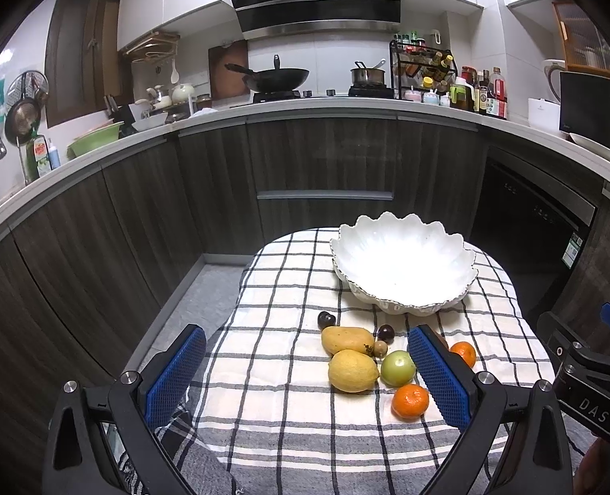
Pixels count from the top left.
measured depth of the spot at [463, 388]: 2 inches.
nearer item, the spot at [124, 285] vs the spot at [358, 288]: The spot at [358, 288].
more distant of the spot at [500, 292] / the spot at [395, 450]: The spot at [500, 292].
